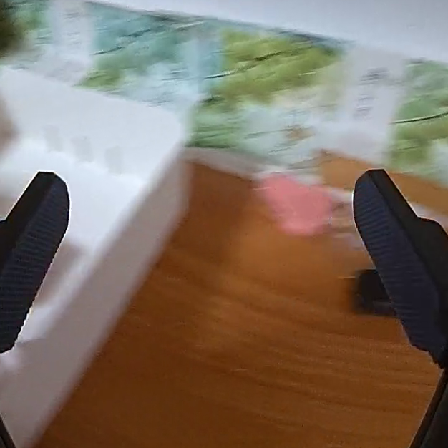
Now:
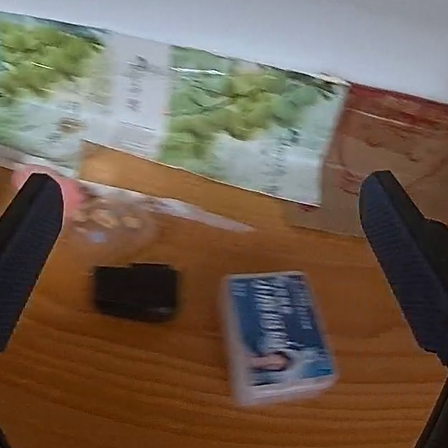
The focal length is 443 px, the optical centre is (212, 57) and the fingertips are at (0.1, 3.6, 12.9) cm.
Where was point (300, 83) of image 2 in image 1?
out of view
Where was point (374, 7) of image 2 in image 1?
out of view
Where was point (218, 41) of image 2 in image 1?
out of view
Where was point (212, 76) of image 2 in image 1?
[442, 87]
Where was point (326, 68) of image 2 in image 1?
out of view
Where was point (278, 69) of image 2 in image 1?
out of view
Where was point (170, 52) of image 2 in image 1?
[407, 64]
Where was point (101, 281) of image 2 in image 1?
[367, 284]
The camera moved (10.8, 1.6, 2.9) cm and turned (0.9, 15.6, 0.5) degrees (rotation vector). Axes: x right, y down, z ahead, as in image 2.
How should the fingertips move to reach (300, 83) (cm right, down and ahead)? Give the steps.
Same point in image 1: out of view, so can't triangulate
Estimated depth ≈ 37.9 cm
Right of the camera ≈ 7.7 cm
Down from the camera ≈ 2.3 cm
From the fingertips = (right, down, depth) - fingertips = (7.7, 2.3, 37.9) - (0.1, 3.6, 12.9) = (7.6, -1.3, 25.0) cm
Is that point where the fingertips would close? no
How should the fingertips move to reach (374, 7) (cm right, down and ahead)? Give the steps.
Same point in image 1: out of view, so can't triangulate
Estimated depth ≈ 34.3 cm
Right of the camera ≈ 13.2 cm
Down from the camera ≈ -4.1 cm
From the fingertips = (right, down, depth) - fingertips = (13.2, -4.1, 34.3) - (0.1, 3.6, 12.9) = (13.1, -7.7, 21.4) cm
Is that point where the fingertips would close? no
